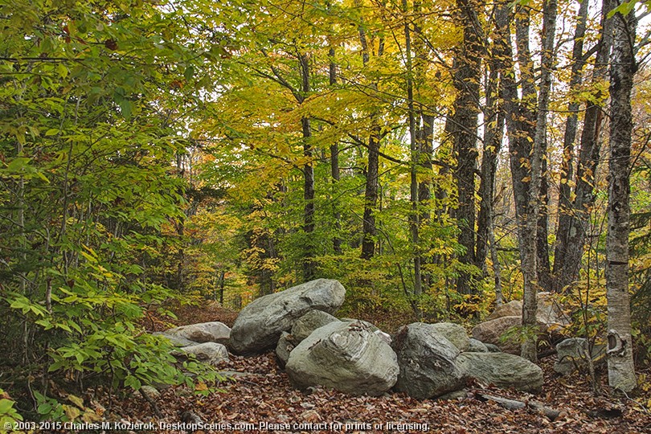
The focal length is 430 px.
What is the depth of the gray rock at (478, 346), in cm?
768.9
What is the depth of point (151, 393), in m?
5.137
